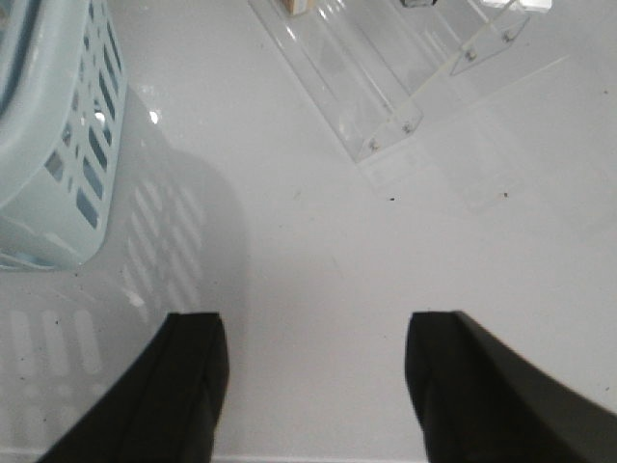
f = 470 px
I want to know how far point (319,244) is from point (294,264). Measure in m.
0.023 m
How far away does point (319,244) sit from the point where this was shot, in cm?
33.9 cm
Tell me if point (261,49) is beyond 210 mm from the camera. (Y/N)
Y
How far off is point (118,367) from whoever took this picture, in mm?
301 mm
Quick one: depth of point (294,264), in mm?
332 mm
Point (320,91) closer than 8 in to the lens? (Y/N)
N
